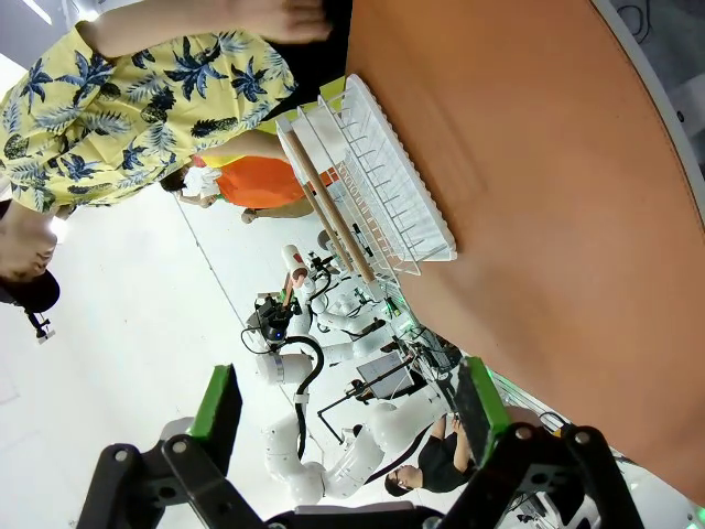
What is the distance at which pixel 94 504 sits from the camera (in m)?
0.067

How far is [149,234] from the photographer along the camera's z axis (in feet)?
12.764

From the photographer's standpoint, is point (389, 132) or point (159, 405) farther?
point (159, 405)

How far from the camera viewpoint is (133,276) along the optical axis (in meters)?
3.783

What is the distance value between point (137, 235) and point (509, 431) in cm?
445.3

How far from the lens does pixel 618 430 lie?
13.39 inches

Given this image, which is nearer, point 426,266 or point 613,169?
point 613,169

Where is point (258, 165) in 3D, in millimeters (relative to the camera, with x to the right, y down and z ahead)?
(-728, -816, 2930)

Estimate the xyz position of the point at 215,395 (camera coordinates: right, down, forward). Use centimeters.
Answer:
(-4.2, 3.7, 11.2)

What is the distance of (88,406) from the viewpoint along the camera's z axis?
3.374 meters

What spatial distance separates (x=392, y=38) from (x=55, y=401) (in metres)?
4.560

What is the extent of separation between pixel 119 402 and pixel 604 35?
14.756 feet

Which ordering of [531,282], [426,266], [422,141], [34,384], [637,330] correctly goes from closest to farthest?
[637,330] < [531,282] < [422,141] < [426,266] < [34,384]

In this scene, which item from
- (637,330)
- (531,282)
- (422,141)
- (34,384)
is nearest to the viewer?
(637,330)

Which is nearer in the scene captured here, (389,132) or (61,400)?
(389,132)

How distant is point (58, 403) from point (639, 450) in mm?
4642

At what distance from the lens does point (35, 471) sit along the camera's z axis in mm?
2935

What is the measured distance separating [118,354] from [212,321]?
109.9cm

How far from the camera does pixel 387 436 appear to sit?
113.4 centimetres

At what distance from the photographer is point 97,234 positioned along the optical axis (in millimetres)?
3684

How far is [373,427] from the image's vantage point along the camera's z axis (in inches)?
45.69

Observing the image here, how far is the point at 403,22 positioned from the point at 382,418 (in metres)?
1.069

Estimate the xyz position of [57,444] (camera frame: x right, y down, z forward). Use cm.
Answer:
(-315.8, 184.1, 313.1)
